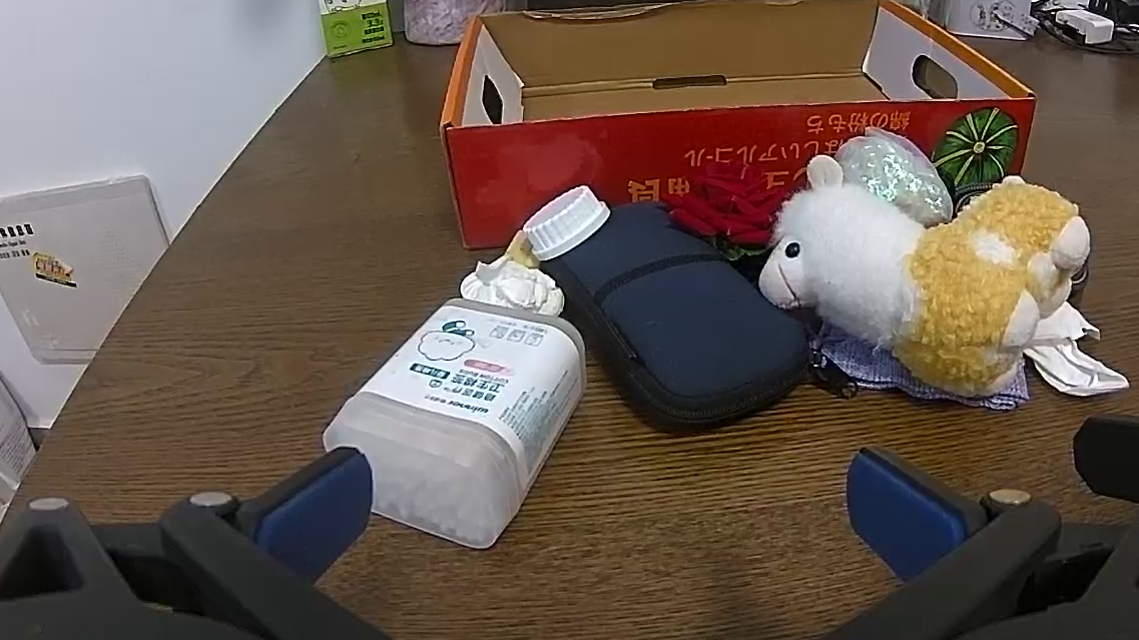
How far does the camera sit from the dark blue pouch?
28.3 centimeters
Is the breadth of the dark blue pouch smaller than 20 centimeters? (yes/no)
Yes
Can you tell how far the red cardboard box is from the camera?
58.0 centimeters
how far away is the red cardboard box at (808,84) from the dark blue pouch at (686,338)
36.8 centimeters
